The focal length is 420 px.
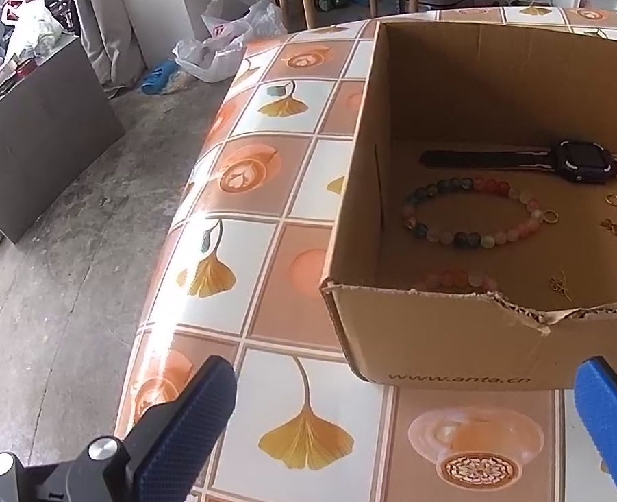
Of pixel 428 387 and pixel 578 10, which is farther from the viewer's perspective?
pixel 578 10

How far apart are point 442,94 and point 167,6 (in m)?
1.461

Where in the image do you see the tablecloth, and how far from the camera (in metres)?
[331, 471], 0.209 metres

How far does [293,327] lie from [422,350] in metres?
0.110

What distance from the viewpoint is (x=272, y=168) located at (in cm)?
35.7

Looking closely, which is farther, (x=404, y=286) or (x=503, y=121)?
(x=503, y=121)

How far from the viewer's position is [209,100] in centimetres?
133.3

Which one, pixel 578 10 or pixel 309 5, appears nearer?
pixel 578 10

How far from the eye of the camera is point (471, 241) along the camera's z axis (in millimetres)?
248

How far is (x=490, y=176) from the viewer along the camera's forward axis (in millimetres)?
285

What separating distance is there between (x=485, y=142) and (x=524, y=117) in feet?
0.126

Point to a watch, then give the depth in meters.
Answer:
(581, 161), 0.262 meters

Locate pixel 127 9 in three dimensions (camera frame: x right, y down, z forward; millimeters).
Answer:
(-770, -918, 1361)

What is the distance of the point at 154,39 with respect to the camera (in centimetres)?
146.0

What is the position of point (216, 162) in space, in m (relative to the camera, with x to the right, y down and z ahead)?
(-0.088, -0.081, 0.384)

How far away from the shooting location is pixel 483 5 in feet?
4.995

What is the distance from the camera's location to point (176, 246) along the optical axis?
334mm

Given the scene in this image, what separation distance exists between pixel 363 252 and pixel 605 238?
0.583 ft

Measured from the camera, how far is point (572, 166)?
26.1 centimetres

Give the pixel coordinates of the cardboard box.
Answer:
(468, 341)
